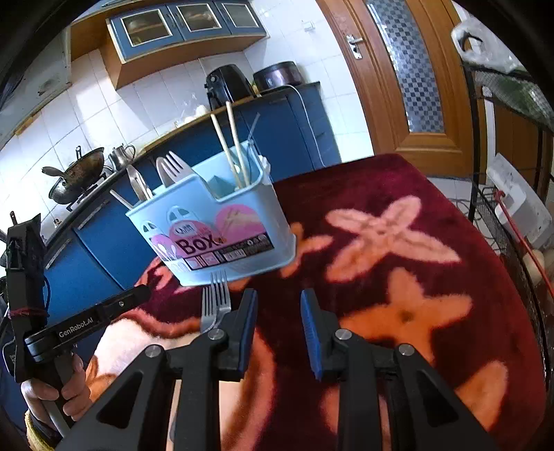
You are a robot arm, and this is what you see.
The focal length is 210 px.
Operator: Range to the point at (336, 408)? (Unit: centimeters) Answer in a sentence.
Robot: The camera is separated from the point at (336, 408) by 10.6 centimeters.
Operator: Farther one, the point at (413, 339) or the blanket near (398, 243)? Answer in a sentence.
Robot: Out of the point at (413, 339) and the blanket near (398, 243), the one further from the camera is the blanket near (398, 243).
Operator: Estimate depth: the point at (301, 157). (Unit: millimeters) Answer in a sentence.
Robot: The point at (301, 157) is at a depth of 1217 millimeters.
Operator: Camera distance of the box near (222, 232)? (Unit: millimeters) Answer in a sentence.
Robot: The depth of the box near (222, 232) is 229 millimeters.
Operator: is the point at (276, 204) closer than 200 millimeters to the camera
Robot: No.
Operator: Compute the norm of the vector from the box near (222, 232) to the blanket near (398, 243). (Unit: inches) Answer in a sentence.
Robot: The segment joining the box near (222, 232) and the blanket near (398, 243) has a length of 7.7 inches.
